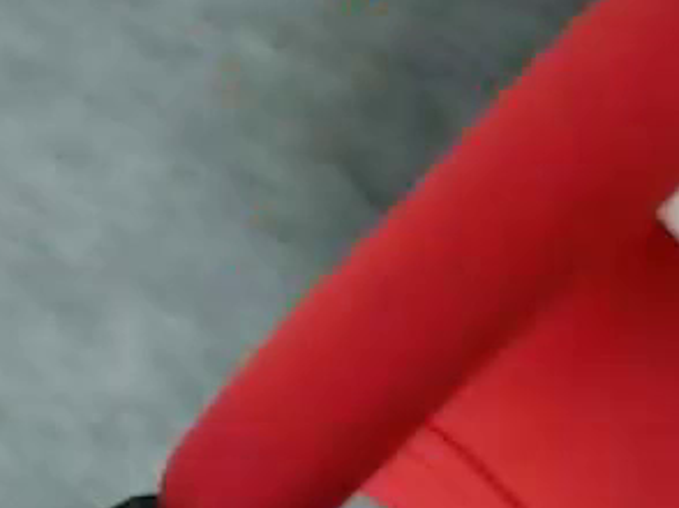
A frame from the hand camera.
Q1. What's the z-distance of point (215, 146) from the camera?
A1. 24.3 cm

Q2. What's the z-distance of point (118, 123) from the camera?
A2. 25.5 cm

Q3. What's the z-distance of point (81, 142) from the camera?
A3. 25.9 cm

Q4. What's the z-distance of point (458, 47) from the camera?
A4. 22.0 cm

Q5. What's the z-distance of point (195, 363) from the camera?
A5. 24.0 cm

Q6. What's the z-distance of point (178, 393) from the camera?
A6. 24.2 cm

